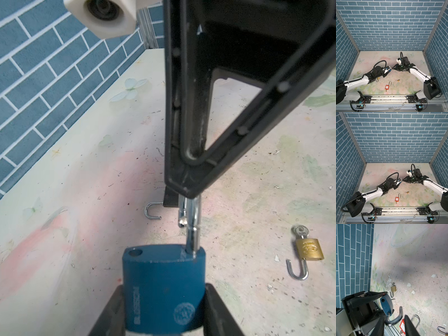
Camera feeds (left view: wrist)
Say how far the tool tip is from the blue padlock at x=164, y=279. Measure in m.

0.030 m

